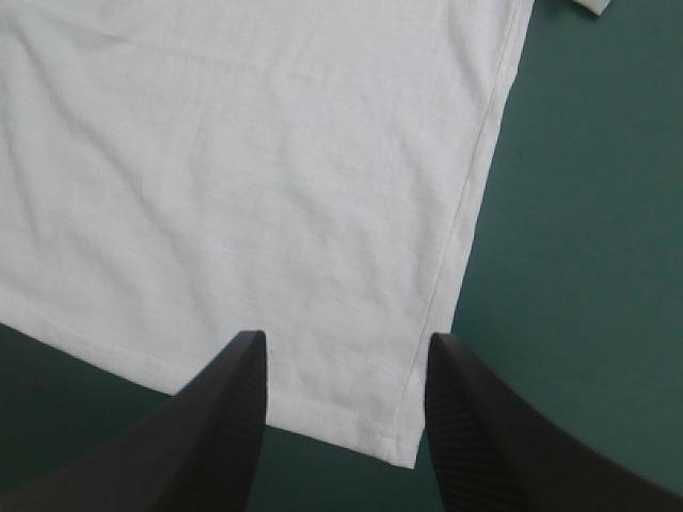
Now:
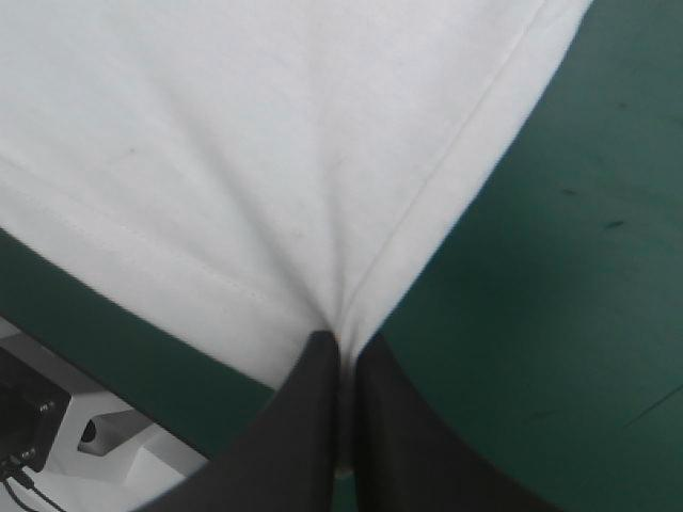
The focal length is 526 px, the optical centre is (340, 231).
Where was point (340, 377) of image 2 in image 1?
on the gripper
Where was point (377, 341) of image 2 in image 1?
on the gripper
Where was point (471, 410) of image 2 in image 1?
out of view
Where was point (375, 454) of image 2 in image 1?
on the gripper
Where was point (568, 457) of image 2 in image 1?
out of view
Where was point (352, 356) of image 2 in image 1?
on the gripper
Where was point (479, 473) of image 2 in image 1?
on the gripper
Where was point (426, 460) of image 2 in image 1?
on the gripper
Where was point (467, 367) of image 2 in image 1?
out of view
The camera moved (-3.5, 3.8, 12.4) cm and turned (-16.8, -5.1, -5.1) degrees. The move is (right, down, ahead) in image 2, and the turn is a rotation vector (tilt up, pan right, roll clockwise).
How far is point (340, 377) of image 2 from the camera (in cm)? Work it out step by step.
Match in image 1: it moves with the camera, so can't triangulate
Depth by eye: about 10.7 cm
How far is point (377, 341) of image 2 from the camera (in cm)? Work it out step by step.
Match in image 1: it moves with the camera, so can't triangulate
Depth by eye: about 11.1 cm
